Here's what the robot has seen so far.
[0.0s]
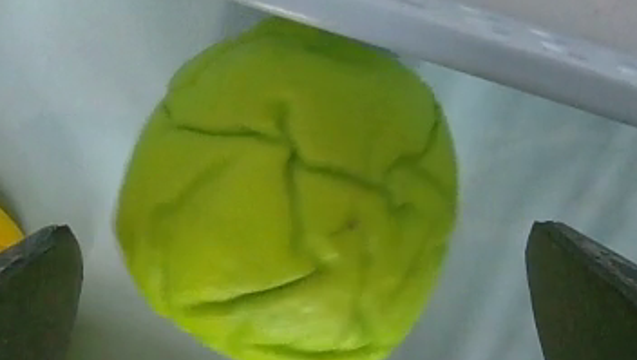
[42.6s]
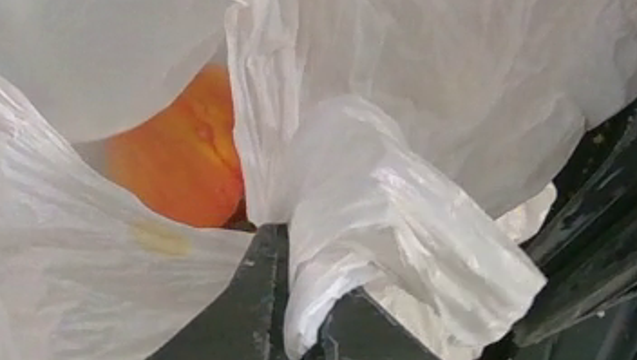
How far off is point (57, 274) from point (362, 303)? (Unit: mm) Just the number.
94
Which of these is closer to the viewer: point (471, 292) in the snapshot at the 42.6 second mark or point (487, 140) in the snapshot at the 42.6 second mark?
point (471, 292) in the snapshot at the 42.6 second mark
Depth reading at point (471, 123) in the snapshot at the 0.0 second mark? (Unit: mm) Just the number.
186
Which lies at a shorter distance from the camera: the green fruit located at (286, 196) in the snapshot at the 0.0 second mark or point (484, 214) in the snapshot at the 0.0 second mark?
green fruit located at (286, 196) in the snapshot at the 0.0 second mark
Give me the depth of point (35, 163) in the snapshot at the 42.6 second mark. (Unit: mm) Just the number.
178
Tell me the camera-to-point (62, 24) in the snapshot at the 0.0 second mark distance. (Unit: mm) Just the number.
189
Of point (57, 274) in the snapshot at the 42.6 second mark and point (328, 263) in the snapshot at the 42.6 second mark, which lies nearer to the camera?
point (328, 263) in the snapshot at the 42.6 second mark
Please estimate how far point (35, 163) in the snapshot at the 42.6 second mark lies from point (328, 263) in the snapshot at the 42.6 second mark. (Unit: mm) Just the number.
90
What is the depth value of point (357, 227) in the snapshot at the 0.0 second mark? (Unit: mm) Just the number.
140
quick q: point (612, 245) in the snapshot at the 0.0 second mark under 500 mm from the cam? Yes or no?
yes
